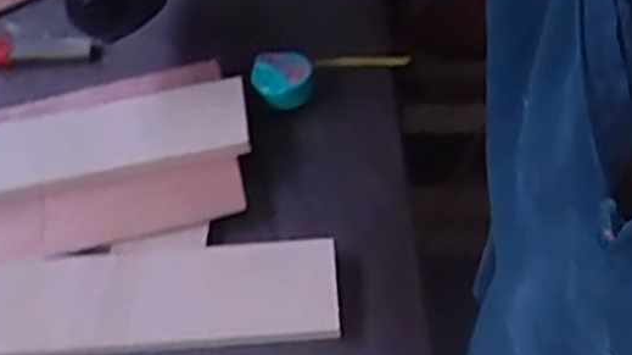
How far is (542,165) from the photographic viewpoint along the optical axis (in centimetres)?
33.4

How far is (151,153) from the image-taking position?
0.878 meters

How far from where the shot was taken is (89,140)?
34.94 inches

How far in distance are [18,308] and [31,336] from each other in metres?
0.031

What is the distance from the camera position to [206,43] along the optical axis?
1.204 meters

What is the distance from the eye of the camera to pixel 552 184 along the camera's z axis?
321mm

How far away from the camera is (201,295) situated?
78.1 cm

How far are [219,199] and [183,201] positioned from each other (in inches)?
1.44

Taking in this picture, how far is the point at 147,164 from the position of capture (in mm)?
865

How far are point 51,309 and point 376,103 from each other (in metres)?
0.416

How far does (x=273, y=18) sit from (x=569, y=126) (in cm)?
106.8

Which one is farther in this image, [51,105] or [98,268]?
[51,105]

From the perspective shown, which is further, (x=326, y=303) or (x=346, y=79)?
(x=346, y=79)

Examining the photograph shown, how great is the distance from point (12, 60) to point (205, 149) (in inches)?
12.60

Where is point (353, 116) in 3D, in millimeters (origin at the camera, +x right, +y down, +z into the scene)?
(43, -69, 947)

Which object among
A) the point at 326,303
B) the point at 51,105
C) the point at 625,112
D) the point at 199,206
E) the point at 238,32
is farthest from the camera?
the point at 238,32

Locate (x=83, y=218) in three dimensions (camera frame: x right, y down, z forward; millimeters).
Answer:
(-230, 41, 826)

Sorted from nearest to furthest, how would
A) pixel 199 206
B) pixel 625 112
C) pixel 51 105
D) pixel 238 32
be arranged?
pixel 625 112, pixel 199 206, pixel 51 105, pixel 238 32

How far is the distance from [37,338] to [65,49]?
0.440 metres

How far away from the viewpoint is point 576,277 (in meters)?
0.301

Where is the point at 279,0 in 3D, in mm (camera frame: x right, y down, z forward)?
(-58, -281, 1323)

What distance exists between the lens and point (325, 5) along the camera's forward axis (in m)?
1.441

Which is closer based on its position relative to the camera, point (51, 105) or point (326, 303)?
point (326, 303)
